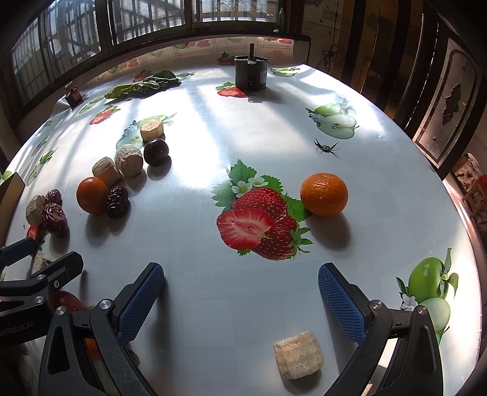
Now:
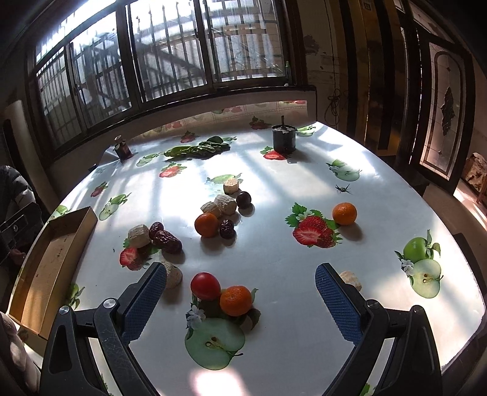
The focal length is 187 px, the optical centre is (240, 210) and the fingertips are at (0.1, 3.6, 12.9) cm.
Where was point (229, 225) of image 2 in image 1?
[116, 197]
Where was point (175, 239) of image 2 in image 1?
[55, 220]
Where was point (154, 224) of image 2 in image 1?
[50, 192]
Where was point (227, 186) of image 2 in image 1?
[143, 131]
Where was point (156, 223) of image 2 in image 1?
[53, 190]
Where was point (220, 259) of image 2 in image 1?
[99, 255]
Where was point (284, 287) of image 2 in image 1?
[175, 333]
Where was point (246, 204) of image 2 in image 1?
[158, 159]
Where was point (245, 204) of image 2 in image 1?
[157, 159]
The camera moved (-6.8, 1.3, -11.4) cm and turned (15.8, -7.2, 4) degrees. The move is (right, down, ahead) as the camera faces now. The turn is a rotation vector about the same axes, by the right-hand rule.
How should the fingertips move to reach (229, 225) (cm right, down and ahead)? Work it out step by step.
Match in image 1: (116, 197)
Lens distortion: too large to triangulate
Estimated depth ≈ 25.0 cm
Right of the camera = (x - centre x) · depth / focal length = (229 - 240) · 25.0 / 187 = -1.5 cm
Down from the camera = (y - centre y) · depth / focal length = (225 - 210) · 25.0 / 187 = 2.0 cm
Offset = (right, down, depth) - fingertips = (-1.5, 2.0, 25.0) - (0.1, 3.6, 12.9) = (-1.6, -1.6, 12.1) cm
Would closing now pinch that exact spot? no
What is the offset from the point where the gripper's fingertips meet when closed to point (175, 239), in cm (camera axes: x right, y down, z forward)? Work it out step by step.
Match in image 1: (55, 220)
Lens distortion: too large to triangulate
Estimated depth ≈ 23.4 cm
Right of the camera ≈ -8.6 cm
Down from the camera ≈ 3.9 cm
Offset = (right, down, depth) - fingertips = (-8.6, 3.9, 23.4) - (0.1, 3.6, 12.9) = (-8.7, 0.3, 10.5) cm
Would closing now pinch that exact spot? no
